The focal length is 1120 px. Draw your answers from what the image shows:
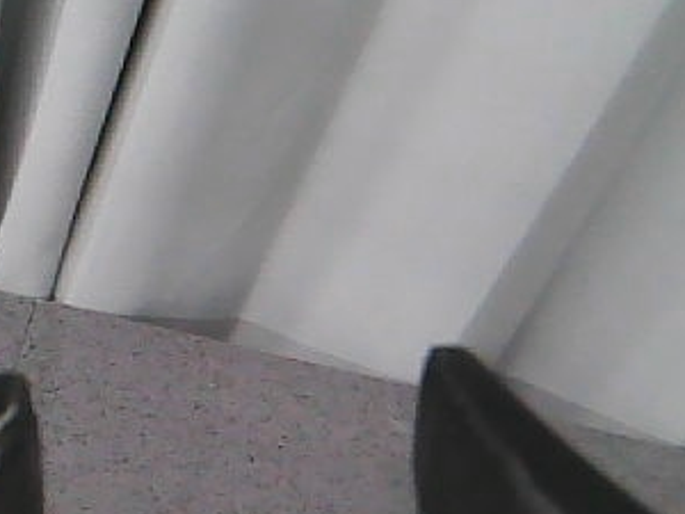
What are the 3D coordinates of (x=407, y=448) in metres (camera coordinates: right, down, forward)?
(0.006, 0.017, 0.106)

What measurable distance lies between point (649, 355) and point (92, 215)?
341mm

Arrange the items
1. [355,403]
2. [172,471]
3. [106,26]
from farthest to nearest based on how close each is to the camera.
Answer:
[355,403], [172,471], [106,26]

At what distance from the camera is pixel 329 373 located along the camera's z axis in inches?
27.02

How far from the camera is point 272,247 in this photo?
69.0cm

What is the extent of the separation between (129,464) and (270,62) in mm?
222

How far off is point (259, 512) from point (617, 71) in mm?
286

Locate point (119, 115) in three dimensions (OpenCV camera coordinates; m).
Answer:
(-0.116, -0.074, 0.577)

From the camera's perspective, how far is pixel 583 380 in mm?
739

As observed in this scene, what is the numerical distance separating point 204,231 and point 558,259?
8.06 inches

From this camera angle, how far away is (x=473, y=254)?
0.637 meters

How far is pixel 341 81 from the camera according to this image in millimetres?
606

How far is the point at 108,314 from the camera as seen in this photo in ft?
2.170

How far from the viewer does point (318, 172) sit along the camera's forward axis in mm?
650

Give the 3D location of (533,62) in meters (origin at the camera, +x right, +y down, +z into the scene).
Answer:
(0.094, -0.096, 0.563)

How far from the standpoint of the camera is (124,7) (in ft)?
1.718

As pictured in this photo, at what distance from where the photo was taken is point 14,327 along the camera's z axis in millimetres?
631

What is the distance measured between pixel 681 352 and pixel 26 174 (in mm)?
392

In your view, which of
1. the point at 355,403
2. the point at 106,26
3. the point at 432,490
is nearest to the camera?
the point at 432,490

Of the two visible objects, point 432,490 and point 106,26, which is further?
point 106,26

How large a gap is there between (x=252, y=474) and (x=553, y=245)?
209 mm

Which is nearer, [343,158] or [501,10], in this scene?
[501,10]

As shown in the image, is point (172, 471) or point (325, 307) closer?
point (172, 471)
